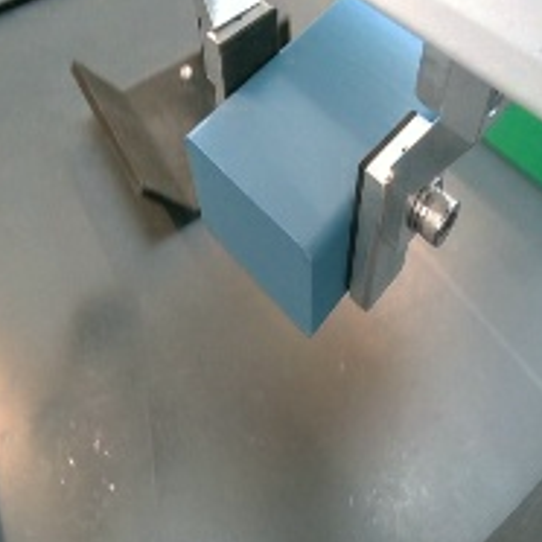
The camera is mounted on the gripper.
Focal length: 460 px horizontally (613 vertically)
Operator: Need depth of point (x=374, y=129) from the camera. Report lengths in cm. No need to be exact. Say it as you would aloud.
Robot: Twelve centimetres.
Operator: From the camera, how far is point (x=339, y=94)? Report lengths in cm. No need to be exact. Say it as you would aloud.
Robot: Thirteen centimetres.
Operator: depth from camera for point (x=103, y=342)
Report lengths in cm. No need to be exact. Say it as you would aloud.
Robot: Twenty-five centimetres.
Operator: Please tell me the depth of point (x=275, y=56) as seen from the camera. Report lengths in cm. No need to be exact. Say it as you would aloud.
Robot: Fourteen centimetres.
